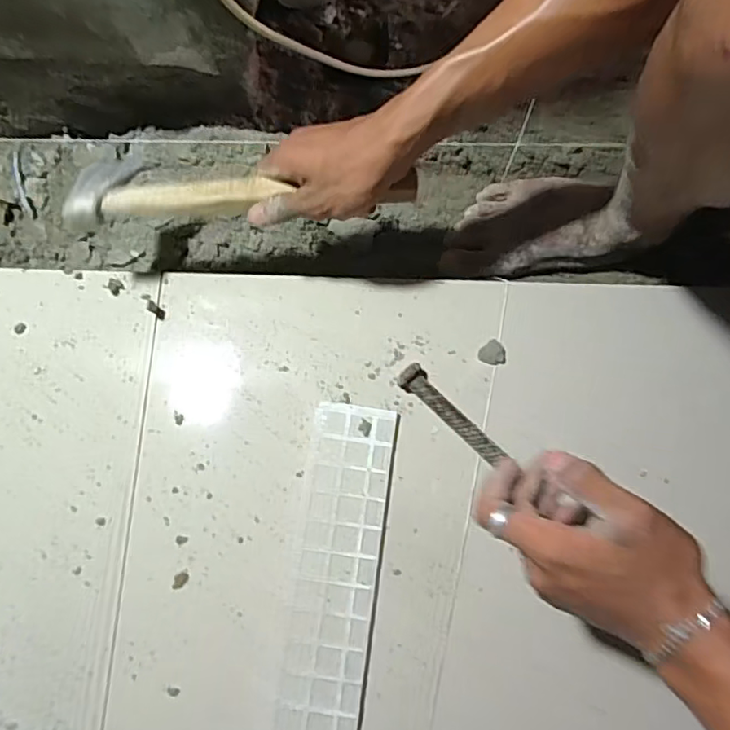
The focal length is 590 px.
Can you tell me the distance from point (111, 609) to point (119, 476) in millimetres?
112

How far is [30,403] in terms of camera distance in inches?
21.51

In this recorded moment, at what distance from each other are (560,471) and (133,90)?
0.576 meters

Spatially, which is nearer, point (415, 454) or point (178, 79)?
point (415, 454)

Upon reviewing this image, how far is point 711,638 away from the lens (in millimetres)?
313

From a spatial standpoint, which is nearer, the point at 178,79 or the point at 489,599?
the point at 489,599

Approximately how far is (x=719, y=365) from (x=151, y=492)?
52.9 centimetres

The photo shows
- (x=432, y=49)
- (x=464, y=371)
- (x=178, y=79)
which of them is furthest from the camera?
(x=432, y=49)

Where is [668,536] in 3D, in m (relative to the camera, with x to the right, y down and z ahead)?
(0.170, 0.096, 0.327)

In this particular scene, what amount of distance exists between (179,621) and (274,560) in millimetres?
93

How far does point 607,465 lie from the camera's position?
52.8cm

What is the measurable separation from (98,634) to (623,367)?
1.698ft

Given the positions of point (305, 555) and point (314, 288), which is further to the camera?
point (314, 288)

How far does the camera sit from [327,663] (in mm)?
480

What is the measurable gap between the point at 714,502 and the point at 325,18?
67.9 cm

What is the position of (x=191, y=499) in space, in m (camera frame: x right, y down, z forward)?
(-0.155, 0.120, 0.524)

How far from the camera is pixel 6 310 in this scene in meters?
0.566

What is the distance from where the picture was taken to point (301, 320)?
0.567 metres

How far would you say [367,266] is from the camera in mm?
632

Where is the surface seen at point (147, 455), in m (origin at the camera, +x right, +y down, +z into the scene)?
(-0.198, 0.083, 0.533)

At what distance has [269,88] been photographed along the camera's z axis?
0.684 meters

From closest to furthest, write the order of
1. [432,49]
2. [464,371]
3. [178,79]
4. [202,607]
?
[202,607]
[464,371]
[178,79]
[432,49]

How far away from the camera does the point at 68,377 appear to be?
55.2 centimetres
